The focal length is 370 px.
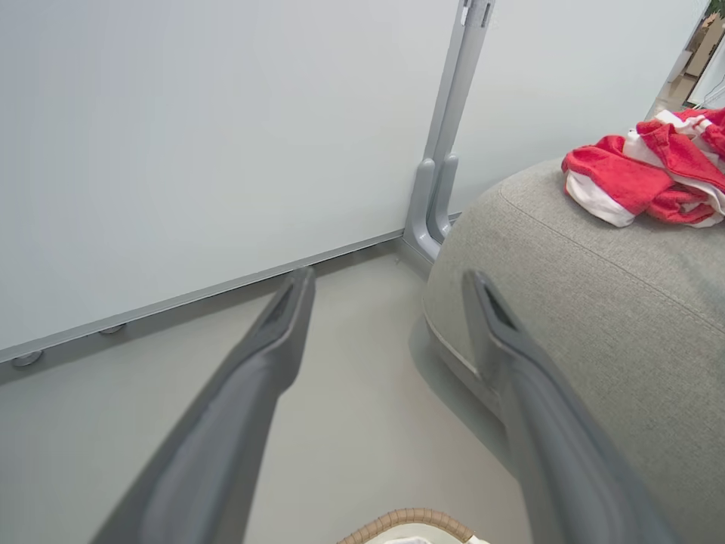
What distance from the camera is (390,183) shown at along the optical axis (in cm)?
68.0

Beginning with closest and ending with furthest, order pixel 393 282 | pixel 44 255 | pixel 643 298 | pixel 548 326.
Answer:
pixel 643 298
pixel 548 326
pixel 44 255
pixel 393 282

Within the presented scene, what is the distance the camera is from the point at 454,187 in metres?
0.802

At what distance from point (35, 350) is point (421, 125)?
0.670 m

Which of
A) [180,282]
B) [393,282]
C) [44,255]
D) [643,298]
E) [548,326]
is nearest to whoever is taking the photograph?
[643,298]

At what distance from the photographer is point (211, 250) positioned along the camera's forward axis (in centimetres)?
54.8

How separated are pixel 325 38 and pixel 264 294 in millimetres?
435

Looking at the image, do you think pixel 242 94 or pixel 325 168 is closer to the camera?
pixel 242 94

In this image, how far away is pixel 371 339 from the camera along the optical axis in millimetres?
643

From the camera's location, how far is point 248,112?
456 mm

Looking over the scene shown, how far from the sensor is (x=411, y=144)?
650 millimetres

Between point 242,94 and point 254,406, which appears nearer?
point 254,406

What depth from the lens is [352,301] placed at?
0.708 metres

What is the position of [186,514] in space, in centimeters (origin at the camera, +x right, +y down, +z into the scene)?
(-2.5, 3.4, 5.2)

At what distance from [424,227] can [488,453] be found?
440 mm

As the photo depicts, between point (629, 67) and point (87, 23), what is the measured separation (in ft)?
3.893

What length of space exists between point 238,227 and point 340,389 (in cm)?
28.9

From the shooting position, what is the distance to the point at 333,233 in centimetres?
67.4

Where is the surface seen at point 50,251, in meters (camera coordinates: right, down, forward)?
(-0.360, -0.023, 0.423)

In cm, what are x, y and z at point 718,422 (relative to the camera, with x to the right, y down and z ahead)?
(29.2, 12.5, 27.8)

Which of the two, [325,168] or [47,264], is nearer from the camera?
[47,264]

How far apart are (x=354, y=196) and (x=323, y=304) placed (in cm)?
20.6

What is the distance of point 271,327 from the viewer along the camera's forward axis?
0.273 ft
